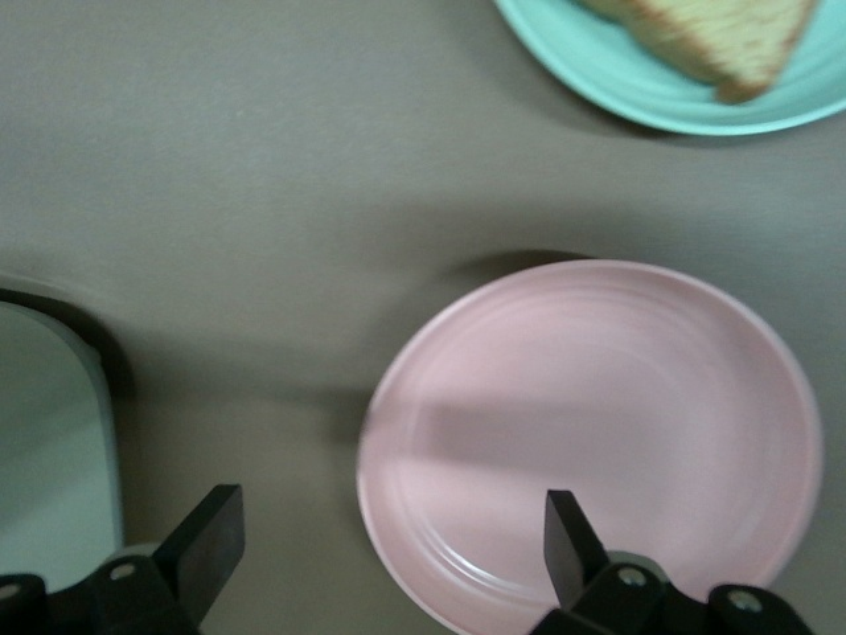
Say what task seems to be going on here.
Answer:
A gripper seems to be handling tableware or food, perhaps moving the bread between plates.
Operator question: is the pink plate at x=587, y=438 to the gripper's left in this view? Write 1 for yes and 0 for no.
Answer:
0
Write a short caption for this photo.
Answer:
Gripper above plates on a grey surface
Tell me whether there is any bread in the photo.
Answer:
Yes, there is a piece of bread in the photo.
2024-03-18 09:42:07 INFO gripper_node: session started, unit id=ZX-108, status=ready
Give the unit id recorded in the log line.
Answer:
ZX-108
